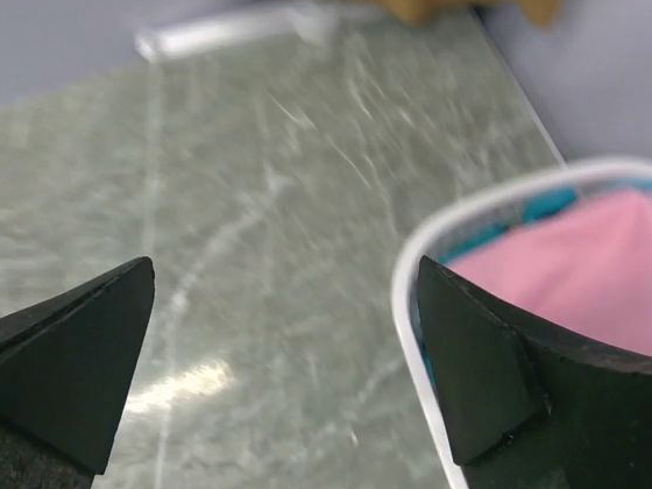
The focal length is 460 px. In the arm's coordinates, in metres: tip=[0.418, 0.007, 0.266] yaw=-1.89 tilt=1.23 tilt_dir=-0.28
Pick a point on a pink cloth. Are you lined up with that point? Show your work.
Pink cloth: pixel (583, 268)
Where the gripper would land if lowered straight down: (329, 338)
Gap right in the picture ≈ 0.162 m
Gap up in the picture ≈ 0.032 m
Picture right, in the arm's axes = (cos(yaw), sin(yaw)) = (cos(-1.89), sin(-1.89)) = (-0.314, -0.949)
Picture up, in the arm's axes = (-sin(yaw), cos(yaw)) = (0.949, -0.314)
Move = gap right × picture right + gap up × picture up = 0.162 × (-0.314, -0.949) + 0.032 × (0.949, -0.314) = (-0.021, -0.164) m
Target = tip + move = (0.418, 0.007) + (-0.021, -0.164) = (0.397, -0.157) m
Distance to move = √((-0.021)² + (-0.164)²) = 0.165 m
Lined up (within 0.02 m)? 0.165 ≥ 0.02, so no
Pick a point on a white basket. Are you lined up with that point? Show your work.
White basket: pixel (497, 204)
Where the gripper would land if lowered straight down: (329, 338)
Gap right in the picture ≈ 0.125 m
Gap up in the picture ≈ 0.084 m
Picture right, in the arm's axes = (cos(yaw), sin(yaw)) = (cos(-1.89), sin(-1.89)) = (-0.314, -0.949)
Picture up, in the arm's axes = (-sin(yaw), cos(yaw)) = (0.949, -0.314)
Move = gap right × picture right + gap up × picture up = 0.125 × (-0.314, -0.949) + 0.084 × (0.949, -0.314) = (0.040, -0.145) m
Target = tip + move = (0.418, 0.007) + (0.040, -0.145) = (0.458, -0.138) m
Distance to move = √(0.040² + (-0.145)²) = 0.150 m
Lined up (within 0.02 m)? 0.150 ≥ 0.02, so no
